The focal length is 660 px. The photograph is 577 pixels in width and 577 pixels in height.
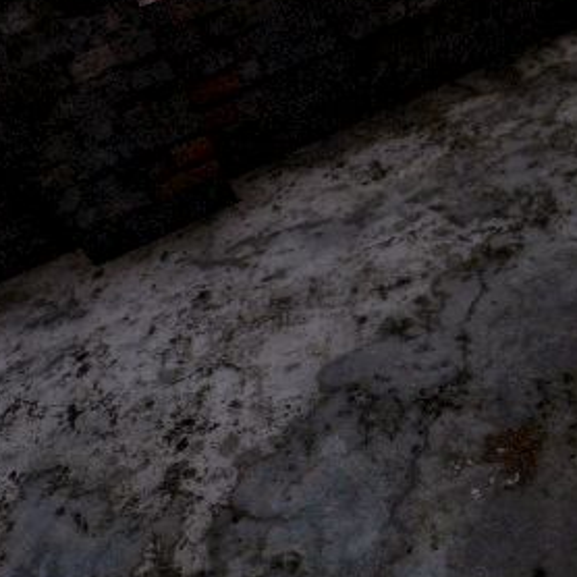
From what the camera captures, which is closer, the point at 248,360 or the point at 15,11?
the point at 248,360

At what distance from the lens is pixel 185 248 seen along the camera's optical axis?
107 inches

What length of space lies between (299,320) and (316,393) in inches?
13.0

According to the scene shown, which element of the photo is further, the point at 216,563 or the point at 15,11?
the point at 15,11

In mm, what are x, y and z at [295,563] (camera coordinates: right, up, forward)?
(20, -640, 1507)

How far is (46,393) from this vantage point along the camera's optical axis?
7.64 feet

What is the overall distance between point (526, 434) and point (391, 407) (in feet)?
1.24

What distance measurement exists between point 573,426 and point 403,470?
0.43m

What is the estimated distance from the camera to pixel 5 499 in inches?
79.8

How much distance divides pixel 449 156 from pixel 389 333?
37.2 inches

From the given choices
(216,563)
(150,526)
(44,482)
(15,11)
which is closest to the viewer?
(216,563)

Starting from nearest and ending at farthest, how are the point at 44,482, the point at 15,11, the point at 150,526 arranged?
the point at 150,526 → the point at 44,482 → the point at 15,11

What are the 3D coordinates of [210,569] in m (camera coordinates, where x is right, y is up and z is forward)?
(-0.18, -0.67, 1.58)

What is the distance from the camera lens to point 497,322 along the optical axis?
184 cm

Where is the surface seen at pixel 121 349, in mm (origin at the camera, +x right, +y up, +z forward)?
(-524, -220, 2367)

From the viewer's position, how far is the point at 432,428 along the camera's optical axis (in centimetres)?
164

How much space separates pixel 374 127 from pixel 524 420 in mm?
1729

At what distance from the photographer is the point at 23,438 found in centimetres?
220

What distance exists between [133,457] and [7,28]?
1.36 metres

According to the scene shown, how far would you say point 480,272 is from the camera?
2.02 meters

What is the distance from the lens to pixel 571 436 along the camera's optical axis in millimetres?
1465

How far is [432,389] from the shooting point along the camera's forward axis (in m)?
1.74

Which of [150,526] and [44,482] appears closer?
[150,526]
